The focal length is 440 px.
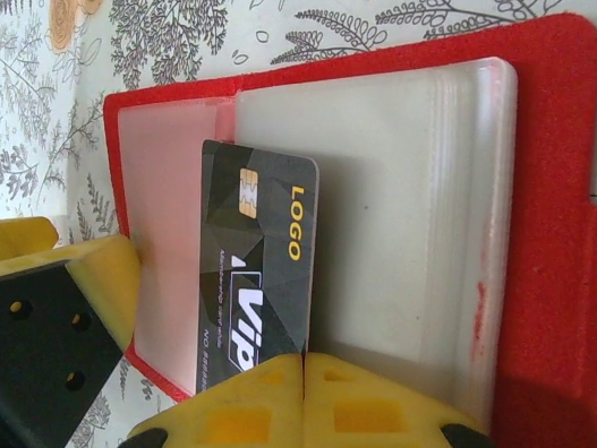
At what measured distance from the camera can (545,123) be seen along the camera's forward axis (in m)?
0.071

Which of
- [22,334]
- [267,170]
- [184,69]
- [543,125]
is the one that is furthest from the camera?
[184,69]

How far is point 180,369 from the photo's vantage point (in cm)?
15.1

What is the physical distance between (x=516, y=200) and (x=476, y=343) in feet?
0.084

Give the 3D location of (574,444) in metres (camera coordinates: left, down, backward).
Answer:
(-0.045, 0.036, -0.072)

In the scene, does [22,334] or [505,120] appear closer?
[505,120]

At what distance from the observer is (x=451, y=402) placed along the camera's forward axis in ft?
0.266

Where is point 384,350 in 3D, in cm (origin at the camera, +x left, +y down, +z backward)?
(-1.7, 2.5, -8.9)

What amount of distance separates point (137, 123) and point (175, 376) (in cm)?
9.1

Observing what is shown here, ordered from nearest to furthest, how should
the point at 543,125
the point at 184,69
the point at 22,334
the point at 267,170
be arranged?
1. the point at 543,125
2. the point at 267,170
3. the point at 22,334
4. the point at 184,69

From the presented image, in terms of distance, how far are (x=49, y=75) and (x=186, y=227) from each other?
0.547 feet

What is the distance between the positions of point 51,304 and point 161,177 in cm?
5.2

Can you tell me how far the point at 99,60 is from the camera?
0.195m

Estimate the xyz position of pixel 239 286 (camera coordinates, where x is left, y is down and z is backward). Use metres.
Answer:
(0.015, 0.016, -0.111)

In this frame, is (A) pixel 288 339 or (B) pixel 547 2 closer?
(B) pixel 547 2

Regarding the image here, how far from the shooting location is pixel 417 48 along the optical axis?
8.6 cm

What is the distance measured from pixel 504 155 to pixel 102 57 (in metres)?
0.182

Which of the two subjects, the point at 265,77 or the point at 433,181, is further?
the point at 265,77

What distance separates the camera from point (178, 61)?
15.0 centimetres

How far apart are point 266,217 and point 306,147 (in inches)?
0.71

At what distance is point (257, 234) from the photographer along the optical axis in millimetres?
103

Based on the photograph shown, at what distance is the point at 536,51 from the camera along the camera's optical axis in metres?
0.071

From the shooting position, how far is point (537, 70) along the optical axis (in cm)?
7.1
